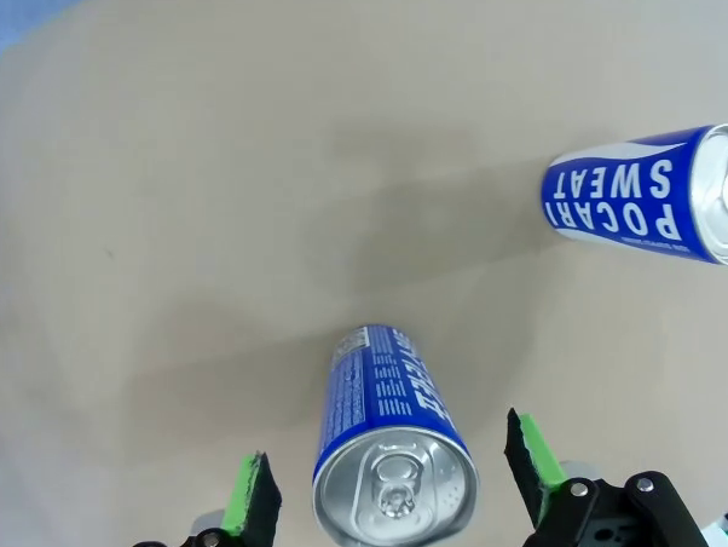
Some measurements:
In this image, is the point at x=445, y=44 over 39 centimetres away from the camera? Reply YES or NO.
NO.
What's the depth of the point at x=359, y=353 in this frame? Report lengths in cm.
19.6 centimetres.
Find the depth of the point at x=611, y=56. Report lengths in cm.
22.5 centimetres.
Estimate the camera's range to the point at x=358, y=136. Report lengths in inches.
9.0 inches.
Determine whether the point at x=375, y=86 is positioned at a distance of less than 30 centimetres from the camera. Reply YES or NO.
YES.
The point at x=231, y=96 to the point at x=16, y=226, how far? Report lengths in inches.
6.7 inches.
